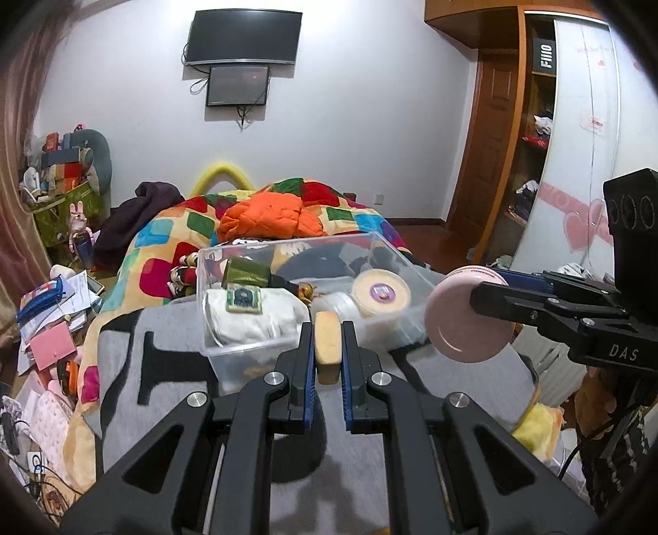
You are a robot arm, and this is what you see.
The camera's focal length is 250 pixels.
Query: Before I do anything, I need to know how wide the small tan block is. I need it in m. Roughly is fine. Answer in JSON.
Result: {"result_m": 0.01}
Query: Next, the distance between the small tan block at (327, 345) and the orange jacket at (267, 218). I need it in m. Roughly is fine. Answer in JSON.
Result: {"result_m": 0.46}
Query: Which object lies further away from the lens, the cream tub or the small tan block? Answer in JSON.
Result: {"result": "cream tub"}
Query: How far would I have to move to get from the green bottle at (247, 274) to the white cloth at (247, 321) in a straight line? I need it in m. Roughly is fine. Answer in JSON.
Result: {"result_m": 0.08}
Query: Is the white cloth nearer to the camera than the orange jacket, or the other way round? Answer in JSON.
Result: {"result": "white cloth"}
